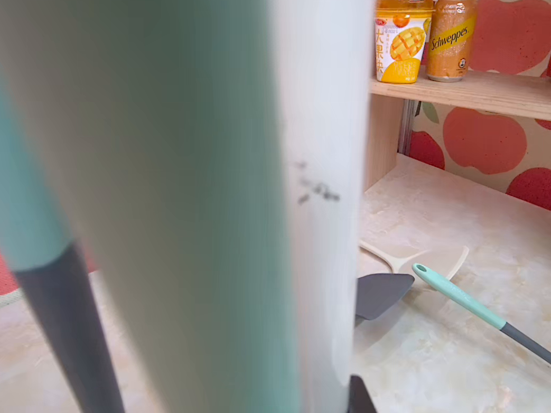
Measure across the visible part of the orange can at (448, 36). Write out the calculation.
Real size ≈ 6.1 cm
Edges: (431, 34), (472, 40)
Size in the image = sqrt((472 - 431)^2 + (40 - 34)^2) = 41 px
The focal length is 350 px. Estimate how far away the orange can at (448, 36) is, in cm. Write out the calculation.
Depth = focal length * real size / size in the image = 350 * 6.1 / 41 = 52.1 cm
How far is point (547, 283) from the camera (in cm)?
48.5
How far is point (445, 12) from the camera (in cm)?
52.0
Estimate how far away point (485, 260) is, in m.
0.526
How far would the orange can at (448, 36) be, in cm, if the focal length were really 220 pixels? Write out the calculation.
Depth = focal length * real size / size in the image = 220 * 6.1 / 41 = 32.7 cm
